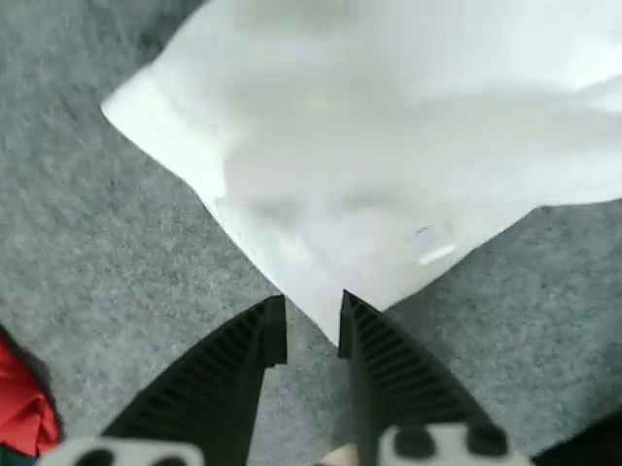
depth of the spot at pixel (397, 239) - 0.20 m
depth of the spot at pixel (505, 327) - 0.22 m
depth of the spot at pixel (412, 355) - 0.10 m
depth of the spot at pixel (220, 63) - 0.16 m
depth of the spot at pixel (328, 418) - 0.24 m
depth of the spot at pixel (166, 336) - 0.22 m
